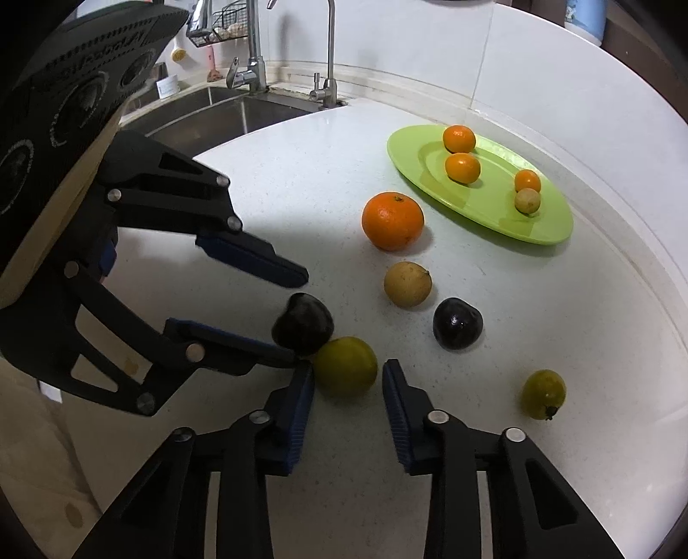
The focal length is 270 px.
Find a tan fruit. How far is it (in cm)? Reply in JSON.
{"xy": [407, 280], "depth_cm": 13.7}
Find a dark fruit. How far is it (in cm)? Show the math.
Position in the image: (304, 327)
Opposite edges: (283, 313), (328, 340)
Apparent span = sqrt((328 - 283)^2 + (340 - 313)^2) = 52 px
Physical span: about 2.4 cm
Depth = focal length * physical span / apparent span = 270 * 2.4 / 52 = 12.5 cm
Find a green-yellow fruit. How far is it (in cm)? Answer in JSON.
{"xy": [345, 365], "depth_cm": 10.9}
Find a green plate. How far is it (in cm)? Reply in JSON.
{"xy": [416, 150], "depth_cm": 24.5}
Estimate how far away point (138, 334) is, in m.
0.069
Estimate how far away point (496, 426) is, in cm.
11.4
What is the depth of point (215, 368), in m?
0.092
